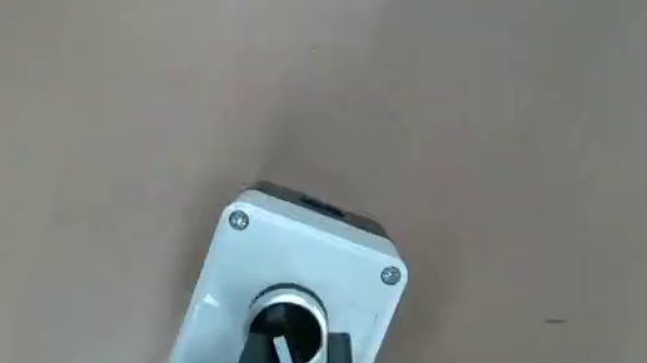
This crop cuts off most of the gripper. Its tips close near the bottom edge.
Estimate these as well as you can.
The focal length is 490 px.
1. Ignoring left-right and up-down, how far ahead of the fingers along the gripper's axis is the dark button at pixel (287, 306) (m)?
0.009 m
